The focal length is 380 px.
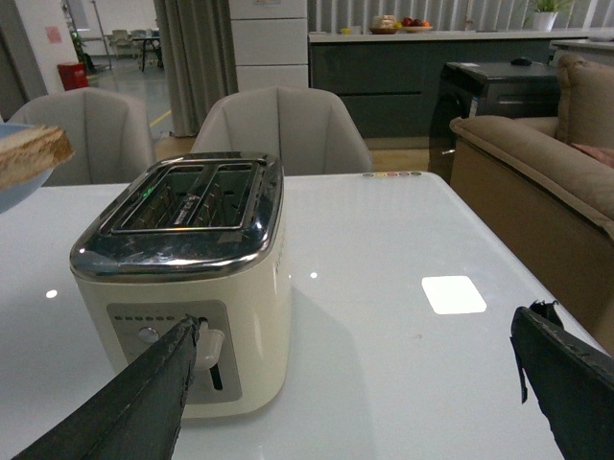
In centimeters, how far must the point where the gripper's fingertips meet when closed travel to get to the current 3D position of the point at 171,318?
20.2

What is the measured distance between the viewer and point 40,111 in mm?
1028

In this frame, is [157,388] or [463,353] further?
[463,353]

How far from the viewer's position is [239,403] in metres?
0.33

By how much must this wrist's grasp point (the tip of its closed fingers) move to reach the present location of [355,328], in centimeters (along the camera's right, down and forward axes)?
(5.0, 9.3, 37.0)

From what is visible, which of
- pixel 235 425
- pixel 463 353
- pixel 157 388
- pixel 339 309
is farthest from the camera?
pixel 339 309

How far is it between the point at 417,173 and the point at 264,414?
67.6 centimetres

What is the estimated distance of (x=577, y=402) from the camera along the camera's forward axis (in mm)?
78

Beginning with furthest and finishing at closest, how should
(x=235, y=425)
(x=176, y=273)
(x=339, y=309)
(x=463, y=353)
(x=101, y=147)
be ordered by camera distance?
(x=101, y=147) > (x=339, y=309) > (x=463, y=353) > (x=235, y=425) > (x=176, y=273)

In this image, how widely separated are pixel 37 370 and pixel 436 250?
1.831ft

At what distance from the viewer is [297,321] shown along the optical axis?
1.581ft

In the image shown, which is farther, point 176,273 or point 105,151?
point 105,151

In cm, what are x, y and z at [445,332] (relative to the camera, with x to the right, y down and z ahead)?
(16.7, 11.9, 46.2)

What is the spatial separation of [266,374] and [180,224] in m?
0.15

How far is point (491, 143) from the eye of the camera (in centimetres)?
149.1

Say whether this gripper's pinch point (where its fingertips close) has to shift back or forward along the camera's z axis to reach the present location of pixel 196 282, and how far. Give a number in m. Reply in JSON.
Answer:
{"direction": "forward", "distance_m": 0.157}

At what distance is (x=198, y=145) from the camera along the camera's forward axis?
0.96 metres

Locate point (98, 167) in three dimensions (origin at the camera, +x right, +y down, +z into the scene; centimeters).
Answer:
(-57.7, -18.5, 104.2)

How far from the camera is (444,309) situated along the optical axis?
0.50 metres

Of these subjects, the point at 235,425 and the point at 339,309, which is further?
the point at 339,309

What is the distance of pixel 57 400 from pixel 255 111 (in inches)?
33.12

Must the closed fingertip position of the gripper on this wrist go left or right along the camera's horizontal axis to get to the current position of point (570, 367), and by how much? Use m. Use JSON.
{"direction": "right", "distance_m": 0.047}

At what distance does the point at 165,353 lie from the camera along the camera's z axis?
0.08m

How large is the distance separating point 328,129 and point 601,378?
101.8 cm

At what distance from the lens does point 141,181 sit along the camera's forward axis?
0.38 meters

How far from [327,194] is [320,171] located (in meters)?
0.28

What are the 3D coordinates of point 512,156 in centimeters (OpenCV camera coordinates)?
(72.6, -27.7, 134.7)
